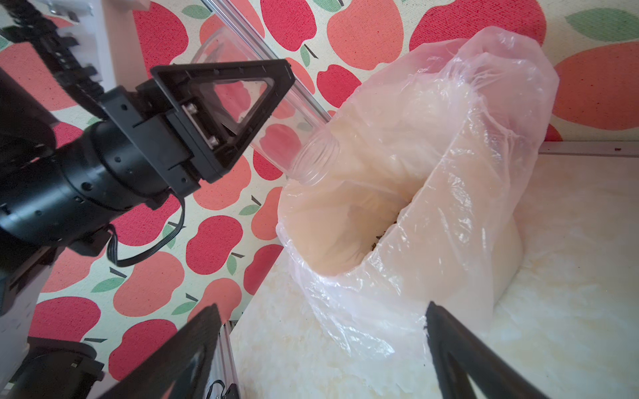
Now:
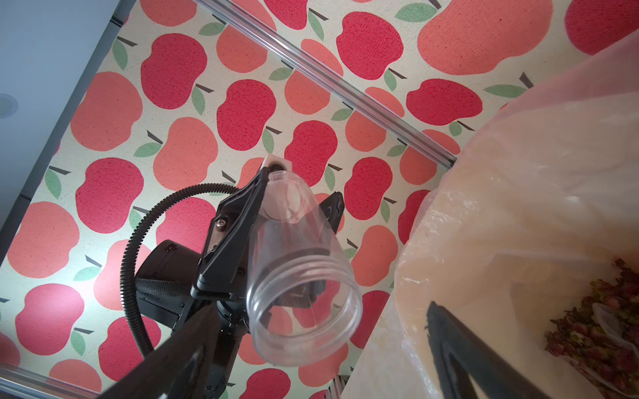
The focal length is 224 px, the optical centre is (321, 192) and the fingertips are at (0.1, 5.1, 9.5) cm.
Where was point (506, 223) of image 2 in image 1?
[358, 169]
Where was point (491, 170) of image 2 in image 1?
[352, 128]
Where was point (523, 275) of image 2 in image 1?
[364, 203]
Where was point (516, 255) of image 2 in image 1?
[360, 185]
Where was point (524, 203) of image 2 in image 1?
[368, 157]
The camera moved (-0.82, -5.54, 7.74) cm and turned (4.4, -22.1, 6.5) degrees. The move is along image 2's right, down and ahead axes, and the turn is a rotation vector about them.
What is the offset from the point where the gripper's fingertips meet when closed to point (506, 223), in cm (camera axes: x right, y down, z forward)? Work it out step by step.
Same point in image 1: (358, 169)
Lens distortion: small
With the camera's turn undone = (358, 169) rotated by (-4.4, 22.1, -6.5) degrees = (455, 174)
Disparity in x = 455 - 506 = -51 px
Pixels from centre = 455 - 321 = 134 px
Depth = (focal length · move right - pixels from centre · move ahead) / disparity = (224 · (-0.82) - 134 · 7.74) / (-51) = (-183.68 - 1037.16) / (-51) = -1220.84 / (-51) = 23.9 cm
Right of the camera ≈ 19.8 cm
Down from the camera ≈ 3.1 cm
Offset = (right, down, depth) - fingertips = (19.8, 3.1, 23.9) - (0.1, 5.1, 9.5) = (19.7, -2.0, 14.4) cm
Between the fingers? no
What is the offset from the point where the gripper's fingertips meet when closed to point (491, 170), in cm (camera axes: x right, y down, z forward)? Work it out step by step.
Same point in image 1: (352, 128)
Lens distortion: small
With the camera's turn undone = (352, 128) rotated by (-4.4, 22.1, -6.5) degrees = (440, 130)
Disparity in x = 440 - 491 = -51 px
Pixels from centre = 440 - 321 = 119 px
Depth = (focal length · move right - pixels from centre · move ahead) / disparity = (224 · (-0.82) - 119 · 7.74) / (-51) = (-183.68 - 921.06) / (-51) = -1104.74 / (-51) = 21.7 cm
Right of the camera ≈ 16.6 cm
Down from the camera ≈ -2.0 cm
Offset = (right, down, depth) - fingertips = (16.6, -2.0, 21.7) - (0.1, 5.1, 9.5) = (16.5, -7.1, 12.2) cm
Between the fingers? no
